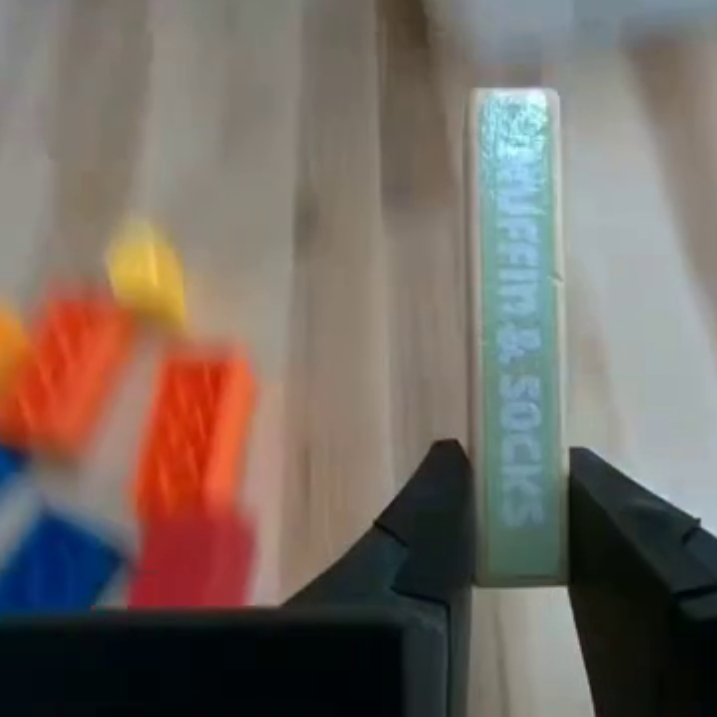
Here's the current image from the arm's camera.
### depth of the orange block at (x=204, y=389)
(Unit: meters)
0.250 meters

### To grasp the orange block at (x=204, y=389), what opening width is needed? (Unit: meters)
0.036 meters

